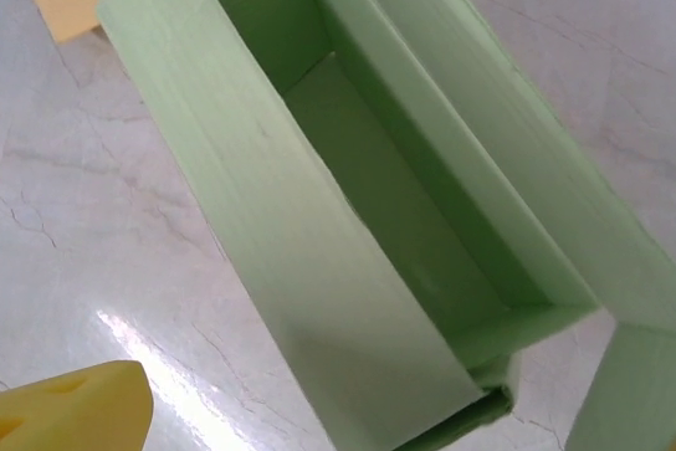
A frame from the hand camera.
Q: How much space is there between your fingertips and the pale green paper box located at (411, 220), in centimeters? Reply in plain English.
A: The pale green paper box located at (411, 220) sits 12.6 centimeters from the gripper's fingertips.
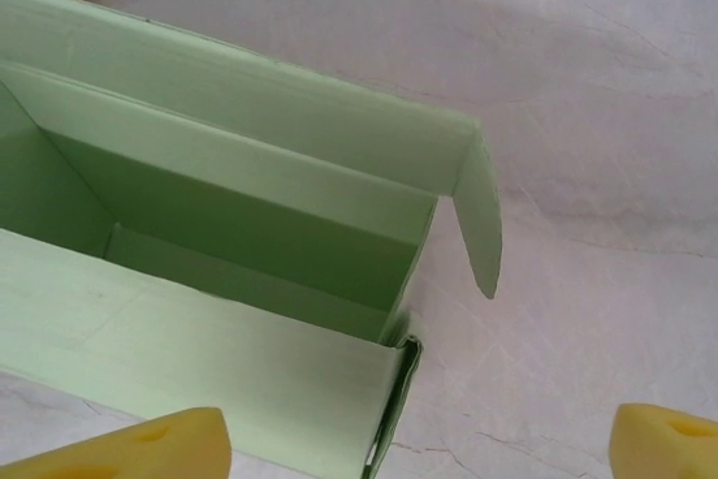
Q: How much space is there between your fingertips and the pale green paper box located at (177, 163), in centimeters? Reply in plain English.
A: The pale green paper box located at (177, 163) sits 11.9 centimeters from the gripper's fingertips.
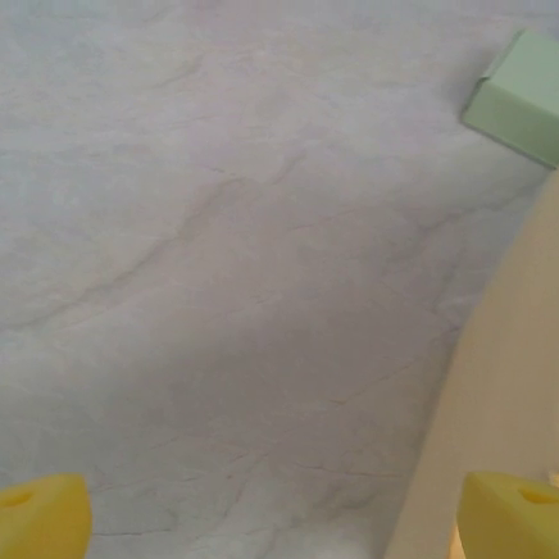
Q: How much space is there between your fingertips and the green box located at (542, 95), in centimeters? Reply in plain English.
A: The green box located at (542, 95) sits 43.0 centimeters from the gripper's fingertips.
